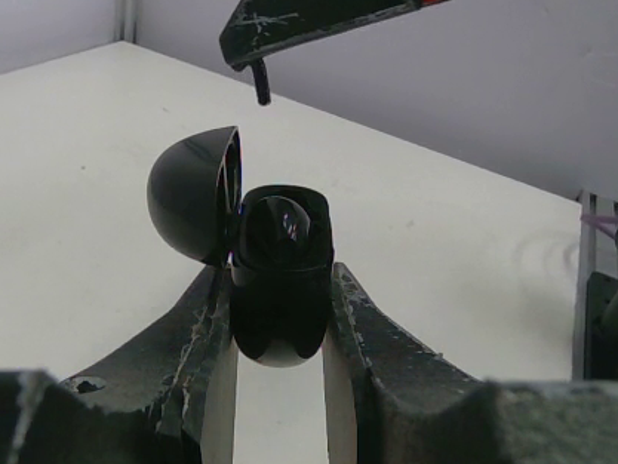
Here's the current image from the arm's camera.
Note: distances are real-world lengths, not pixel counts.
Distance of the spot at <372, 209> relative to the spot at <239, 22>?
380 millimeters
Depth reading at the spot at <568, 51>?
692 millimeters
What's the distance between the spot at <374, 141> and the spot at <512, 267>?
258 millimeters
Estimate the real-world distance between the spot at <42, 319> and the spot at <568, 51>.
638 millimeters
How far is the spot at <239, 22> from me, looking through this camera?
238 millimeters
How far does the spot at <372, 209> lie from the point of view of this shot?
601 millimeters
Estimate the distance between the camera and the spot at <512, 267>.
565 millimeters
